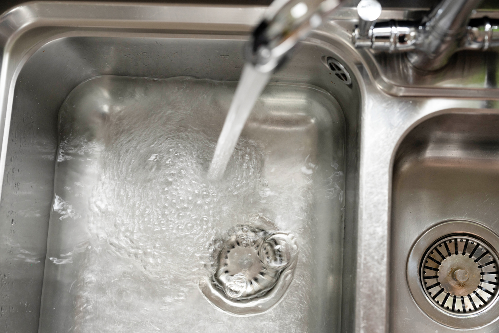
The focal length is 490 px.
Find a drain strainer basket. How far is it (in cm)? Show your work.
Location: (250, 269)
Opposite edges: (214, 304), (288, 234)
Apparent span = sqrt((288 - 214)**2 + (304 - 234)**2) = 102 px
True span ~ 11.3 cm
Distance = focal length * true span / apparent span = 490 * 11.3 / 102 = 54.3 cm
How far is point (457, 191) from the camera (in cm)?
53.6
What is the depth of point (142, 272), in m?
0.539
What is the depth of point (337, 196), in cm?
54.0
